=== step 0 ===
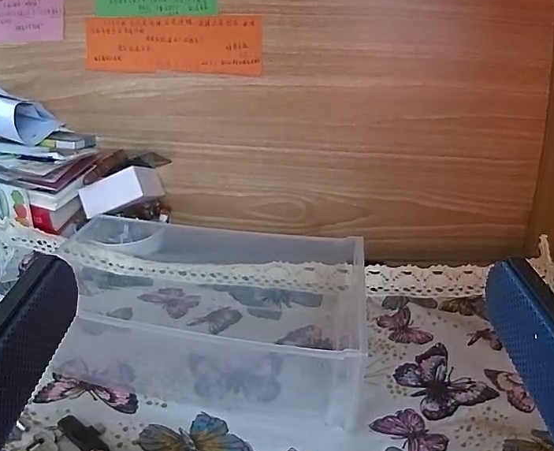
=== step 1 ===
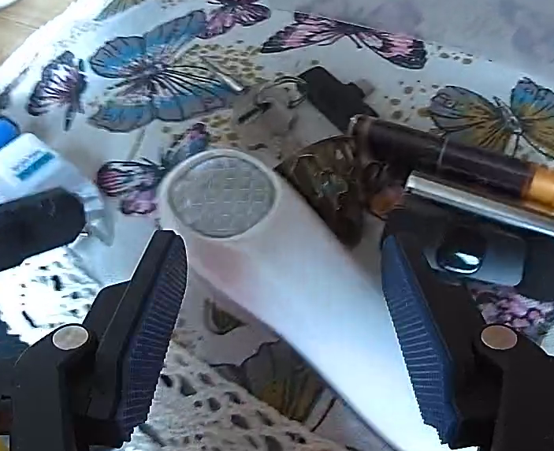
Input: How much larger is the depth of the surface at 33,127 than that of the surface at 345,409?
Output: 3.6 in
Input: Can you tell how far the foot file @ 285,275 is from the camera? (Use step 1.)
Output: 4.9 in
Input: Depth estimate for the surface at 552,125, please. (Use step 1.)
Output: 6.7 in
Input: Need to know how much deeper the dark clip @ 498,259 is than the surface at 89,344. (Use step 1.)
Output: 2.0 in
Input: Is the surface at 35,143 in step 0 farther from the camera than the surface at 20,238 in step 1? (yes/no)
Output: yes
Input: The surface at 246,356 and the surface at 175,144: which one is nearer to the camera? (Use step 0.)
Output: the surface at 246,356
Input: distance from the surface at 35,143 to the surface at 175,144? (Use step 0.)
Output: 6.3 in
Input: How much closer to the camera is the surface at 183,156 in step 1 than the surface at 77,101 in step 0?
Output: 13.1 in
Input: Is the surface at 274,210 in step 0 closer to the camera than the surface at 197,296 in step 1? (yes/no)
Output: no
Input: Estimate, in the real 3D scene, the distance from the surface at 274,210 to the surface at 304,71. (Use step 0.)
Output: 6.4 in
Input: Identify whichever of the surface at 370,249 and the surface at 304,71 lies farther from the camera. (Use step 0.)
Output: the surface at 370,249
